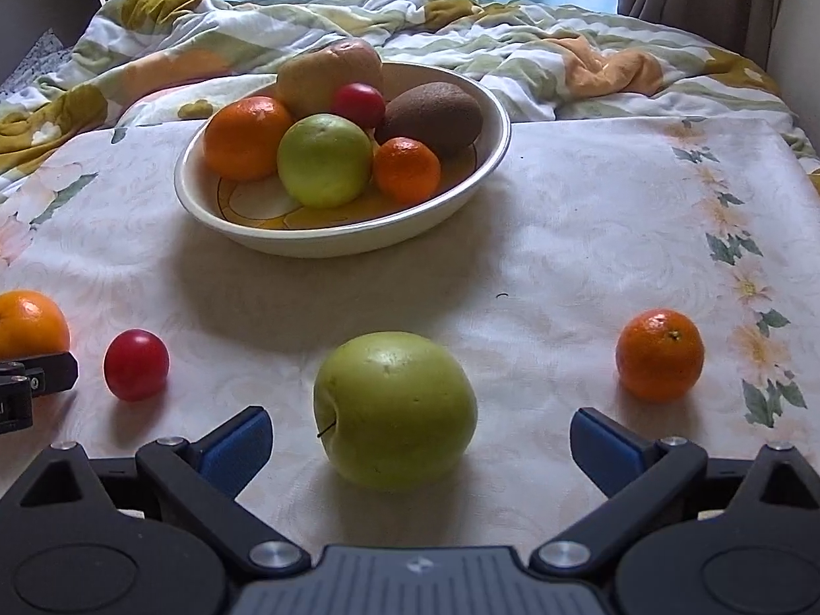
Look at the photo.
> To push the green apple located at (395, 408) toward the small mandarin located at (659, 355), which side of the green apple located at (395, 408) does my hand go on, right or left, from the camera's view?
left
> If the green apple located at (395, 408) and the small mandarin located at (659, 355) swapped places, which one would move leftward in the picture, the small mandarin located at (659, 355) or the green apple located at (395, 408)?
the small mandarin
